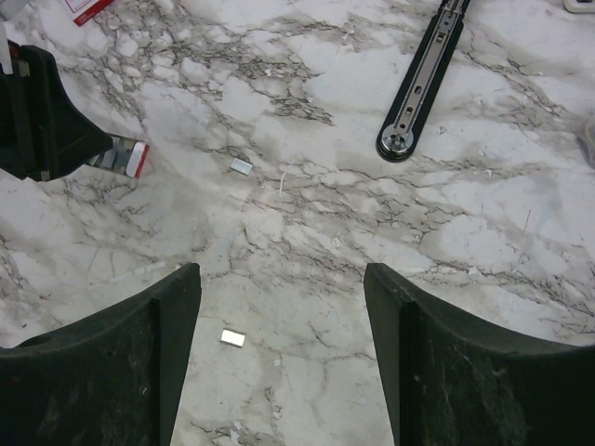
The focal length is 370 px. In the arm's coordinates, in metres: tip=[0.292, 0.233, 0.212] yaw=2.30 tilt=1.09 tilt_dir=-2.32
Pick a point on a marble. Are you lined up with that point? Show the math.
Marble: pixel (282, 85)
Where the gripper would land if lowered straight down: (324, 285)
Error right in the image ~ -0.038 m
Error up in the image ~ 0.204 m
Image right, in the arm's axes = (cos(yaw), sin(yaw)) = (cos(2.30), sin(2.30)) = (-0.666, 0.746)
Image up, in the arm's axes = (-sin(yaw), cos(yaw)) = (-0.746, -0.666)
Move = error right * image right + error up * image up = -0.038 * (-0.666, 0.746) + 0.204 * (-0.746, -0.666) = (-0.127, -0.164) m
Target = tip + move = (0.292, 0.233) + (-0.127, -0.164) = (0.165, 0.069) m
Length of the move = sqrt((-0.127)**2 + (-0.164)**2) = 0.207 m
Lined up (within 0.02 m)? 0.207 >= 0.02, so no
